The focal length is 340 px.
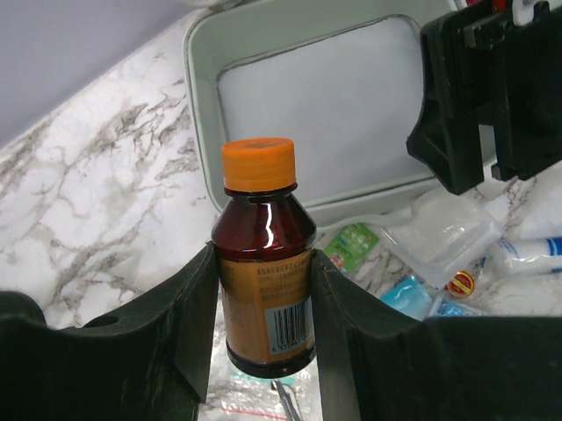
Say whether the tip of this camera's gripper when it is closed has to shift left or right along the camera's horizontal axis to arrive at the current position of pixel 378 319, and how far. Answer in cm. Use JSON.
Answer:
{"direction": "right", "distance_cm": 2.7}

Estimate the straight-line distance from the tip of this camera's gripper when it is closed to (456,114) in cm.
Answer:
12.4

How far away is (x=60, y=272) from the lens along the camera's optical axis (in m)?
0.404

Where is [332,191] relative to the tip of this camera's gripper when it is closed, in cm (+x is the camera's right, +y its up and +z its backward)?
(5.8, 4.3, -21.0)

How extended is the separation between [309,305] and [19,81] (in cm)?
45.3

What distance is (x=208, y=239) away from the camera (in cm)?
38.0

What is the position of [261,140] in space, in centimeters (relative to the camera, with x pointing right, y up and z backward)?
(-0.9, 3.0, -13.9)

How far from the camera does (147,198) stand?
402 millimetres

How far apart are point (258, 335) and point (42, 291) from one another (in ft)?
1.273

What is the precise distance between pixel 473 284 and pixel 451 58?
23.1 centimetres

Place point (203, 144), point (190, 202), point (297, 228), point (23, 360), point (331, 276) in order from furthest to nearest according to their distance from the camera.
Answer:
point (190, 202), point (203, 144), point (297, 228), point (331, 276), point (23, 360)

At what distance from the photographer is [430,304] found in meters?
0.323

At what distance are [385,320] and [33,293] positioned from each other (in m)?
0.466

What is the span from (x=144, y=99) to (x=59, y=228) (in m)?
0.190

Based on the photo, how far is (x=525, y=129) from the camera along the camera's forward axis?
17.3 centimetres

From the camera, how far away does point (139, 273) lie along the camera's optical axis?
1.270 feet

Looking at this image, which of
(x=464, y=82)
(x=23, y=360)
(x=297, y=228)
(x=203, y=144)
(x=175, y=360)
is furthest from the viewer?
(x=203, y=144)

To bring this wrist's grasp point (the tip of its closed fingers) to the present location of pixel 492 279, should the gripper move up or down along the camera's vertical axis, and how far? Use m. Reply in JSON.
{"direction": "down", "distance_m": 0.043}

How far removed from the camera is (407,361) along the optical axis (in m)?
0.040

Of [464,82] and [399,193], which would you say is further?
[399,193]

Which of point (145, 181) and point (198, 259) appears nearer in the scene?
point (198, 259)

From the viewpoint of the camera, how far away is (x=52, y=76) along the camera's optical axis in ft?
1.366

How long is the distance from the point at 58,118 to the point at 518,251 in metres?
0.548

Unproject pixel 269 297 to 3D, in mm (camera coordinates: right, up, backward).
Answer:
(-5, -31, -130)

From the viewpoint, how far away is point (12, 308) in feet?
1.278

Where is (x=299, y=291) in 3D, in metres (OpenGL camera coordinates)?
(0.006, -0.030, -0.134)

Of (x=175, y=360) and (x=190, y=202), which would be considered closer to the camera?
(x=175, y=360)
